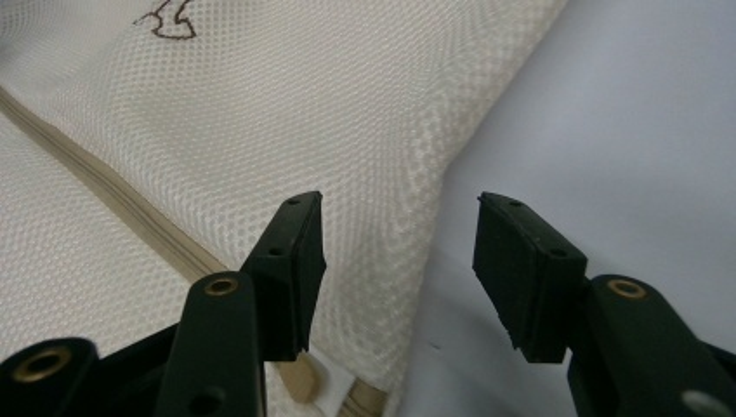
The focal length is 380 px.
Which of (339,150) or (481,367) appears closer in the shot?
(481,367)

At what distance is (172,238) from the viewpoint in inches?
6.48

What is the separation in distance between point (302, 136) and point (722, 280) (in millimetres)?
155

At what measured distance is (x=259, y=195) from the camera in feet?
0.512

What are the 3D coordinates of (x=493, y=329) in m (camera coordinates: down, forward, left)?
(0.039, 0.121, -0.041)

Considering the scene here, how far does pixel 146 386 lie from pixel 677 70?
18.1 cm

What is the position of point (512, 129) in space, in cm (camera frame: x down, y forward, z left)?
(-3.1, 14.4, -5.6)

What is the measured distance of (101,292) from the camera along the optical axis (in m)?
0.169

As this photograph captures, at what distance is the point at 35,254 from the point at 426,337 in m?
0.196

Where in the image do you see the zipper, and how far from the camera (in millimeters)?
(129, 209), 179 millimeters

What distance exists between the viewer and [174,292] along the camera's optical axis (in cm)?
15.7

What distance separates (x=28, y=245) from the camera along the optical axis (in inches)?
7.48

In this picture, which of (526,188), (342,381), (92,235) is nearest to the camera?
(342,381)

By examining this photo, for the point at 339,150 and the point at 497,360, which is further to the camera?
the point at 339,150

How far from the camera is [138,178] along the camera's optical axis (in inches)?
6.92

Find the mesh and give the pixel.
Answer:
(285, 113)

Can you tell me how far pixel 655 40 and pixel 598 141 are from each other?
4.8cm

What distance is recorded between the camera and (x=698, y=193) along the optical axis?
0.117 m

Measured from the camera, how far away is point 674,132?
0.125 metres
